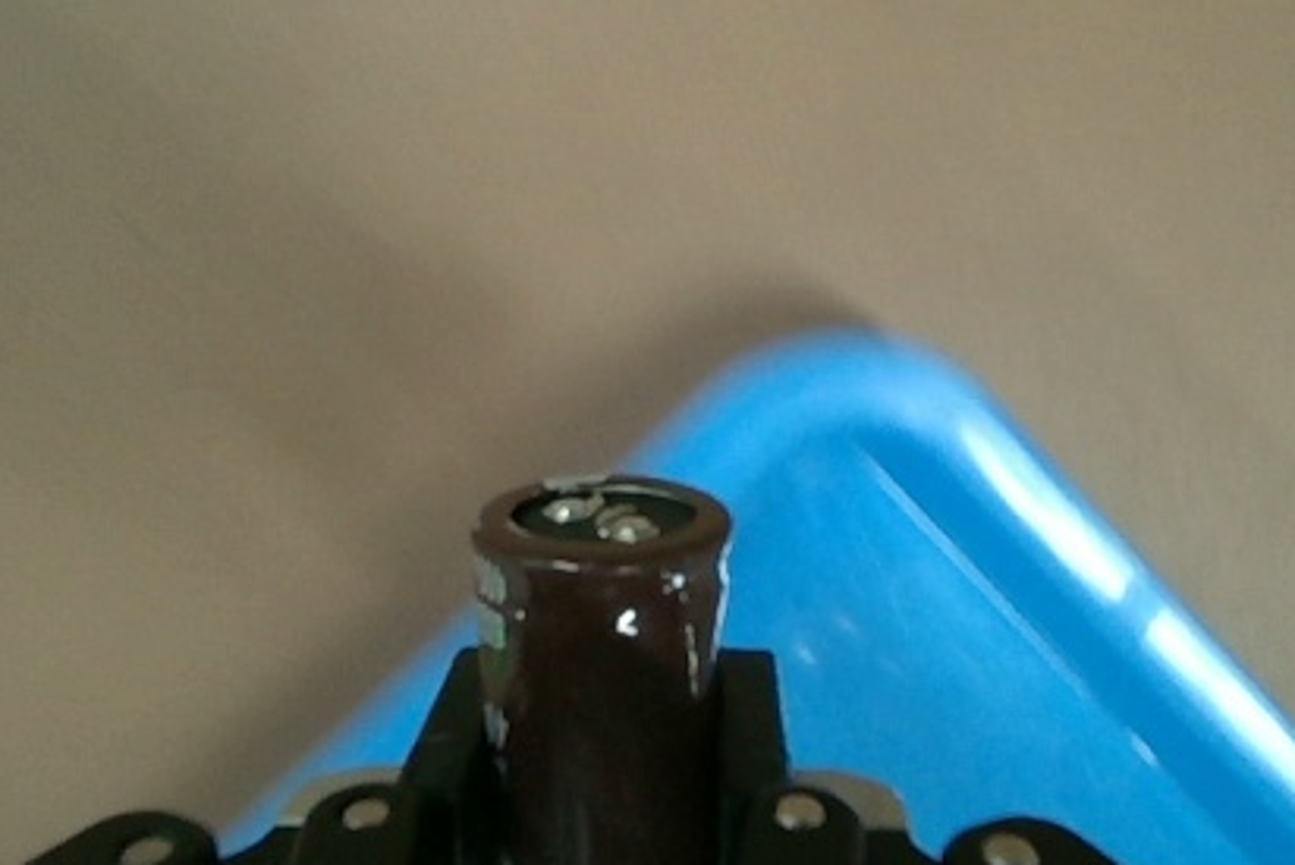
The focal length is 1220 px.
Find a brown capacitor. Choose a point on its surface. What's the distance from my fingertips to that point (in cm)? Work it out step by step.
Where the fingertips would meet: pixel (612, 763), depth ~ 16.4 cm
Brown capacitor: pixel (601, 684), depth ~ 12.3 cm
Forward = object depth - fingertip depth = 12.3 - 16.4 = -4.1 cm
Right of the fingertips ~ 0.2 cm
Down from the fingertips ~ -2.4 cm
Total distance = sqrt(forward**2 + right**2 + down**2) = sqrt((-4.1)**2 + 0.2**2 + (-2.4)**2) = 4.8 cm
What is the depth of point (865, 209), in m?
0.242
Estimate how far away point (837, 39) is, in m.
0.240
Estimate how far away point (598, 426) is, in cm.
24.4
